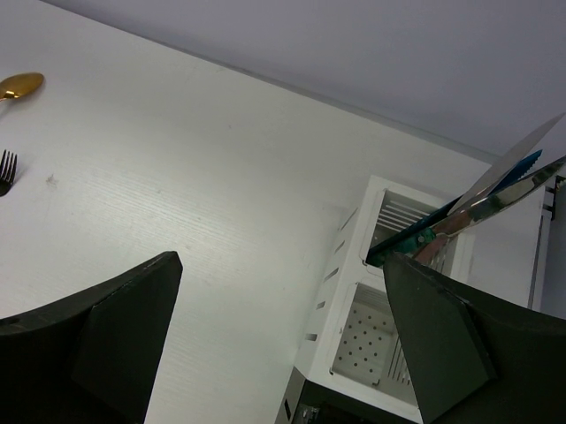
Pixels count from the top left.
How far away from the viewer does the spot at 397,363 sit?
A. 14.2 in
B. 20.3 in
A. 14.2 in

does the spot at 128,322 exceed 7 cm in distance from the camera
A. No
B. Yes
B. Yes

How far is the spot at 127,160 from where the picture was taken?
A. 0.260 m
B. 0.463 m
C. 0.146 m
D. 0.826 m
B. 0.463 m

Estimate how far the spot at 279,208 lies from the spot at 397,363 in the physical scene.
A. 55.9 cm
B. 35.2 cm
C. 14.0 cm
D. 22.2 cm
D. 22.2 cm

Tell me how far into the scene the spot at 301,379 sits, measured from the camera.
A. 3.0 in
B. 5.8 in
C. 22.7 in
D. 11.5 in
D. 11.5 in

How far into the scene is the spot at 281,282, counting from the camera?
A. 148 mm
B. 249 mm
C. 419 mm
C. 419 mm

